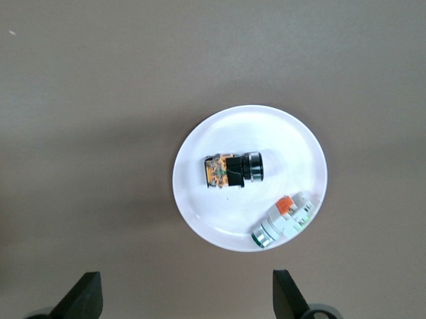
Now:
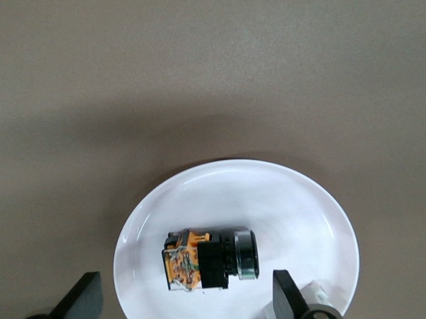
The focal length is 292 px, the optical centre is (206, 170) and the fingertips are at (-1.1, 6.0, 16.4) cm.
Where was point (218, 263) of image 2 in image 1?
[239, 168]
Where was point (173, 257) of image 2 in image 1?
[211, 166]
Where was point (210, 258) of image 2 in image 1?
[234, 165]
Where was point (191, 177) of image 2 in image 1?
[222, 118]
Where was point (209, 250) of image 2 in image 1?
[233, 161]
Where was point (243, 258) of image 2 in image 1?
[254, 167]
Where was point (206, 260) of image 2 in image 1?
[231, 167]
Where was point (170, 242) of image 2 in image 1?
[208, 158]
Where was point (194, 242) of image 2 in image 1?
[224, 159]
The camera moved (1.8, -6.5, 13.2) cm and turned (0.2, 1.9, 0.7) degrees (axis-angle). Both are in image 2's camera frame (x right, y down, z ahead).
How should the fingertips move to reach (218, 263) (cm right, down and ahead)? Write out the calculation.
In image 1: (239, 168)
Lens distortion: small
With the camera's turn undone = (239, 168) rotated by (-0.2, -1.9, -0.7) degrees = (229, 169)
Parallax in y = 169 - 263 = -94 px
Pixels from centre = 169 - 170 = -1 px
Depth = (focal length × move down - pixels from centre × move ahead) / parallax = (292 × (-6.5) - (-1) × 13.2) / (-94) = (-1898 - (-13.2)) / (-94) = -1884.8 / (-94) = 20.1 cm
Right of the camera = (x - centre x) × depth / focal length = (218 - 206) × 20.1 / 292 = 0.8 cm
Down from the camera = (y - centre y) × depth / focal length = (263 - 170) × 20.1 / 292 = 6.4 cm
From the fingertips = (right, down, depth) - fingertips = (0.8, 6.4, 20.1) - (-1.1, 6.0, 16.4) = (1.9, 0.4, 3.7) cm
If I closed now, would that point be between the fingertips? no
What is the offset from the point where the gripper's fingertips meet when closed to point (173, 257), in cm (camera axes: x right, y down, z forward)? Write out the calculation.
In image 1: (211, 166)
Lens distortion: small
With the camera's turn undone = (211, 166) rotated by (-0.2, -1.9, -0.7) degrees = (201, 167)
Parallax in y = 167 - 257 = -90 px
Pixels from centre = 167 - 170 = -3 px
Depth = (focal length × move down - pixels from centre × move ahead) / parallax = (292 × (-6.5) - (-3) × 13.2) / (-90) = (-1898 - (-39.6)) / (-90) = -1858.4 / (-90) = 20.6 cm
Right of the camera = (x - centre x) × depth / focal length = (173 - 206) × 20.6 / 292 = -2.3 cm
Down from the camera = (y - centre y) × depth / focal length = (257 - 170) × 20.6 / 292 = 6.1 cm
From the fingertips = (right, down, depth) - fingertips = (-2.3, 6.1, 20.6) - (-1.1, 6.0, 16.4) = (-1.2, 0.1, 4.2) cm
If I closed now, would that point be between the fingertips? no
